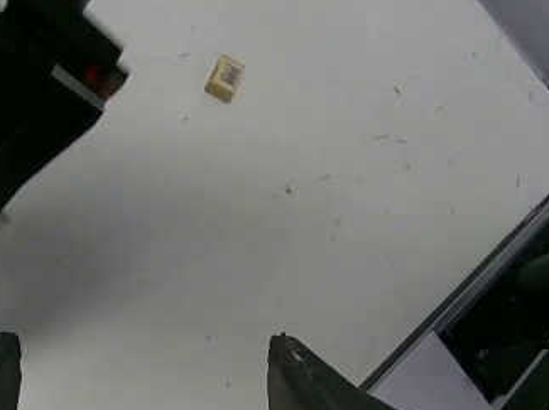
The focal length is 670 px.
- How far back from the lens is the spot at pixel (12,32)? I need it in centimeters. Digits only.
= 21.7
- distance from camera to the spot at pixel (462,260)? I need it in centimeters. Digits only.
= 60.8
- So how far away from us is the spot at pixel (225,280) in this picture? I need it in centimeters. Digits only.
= 49.3
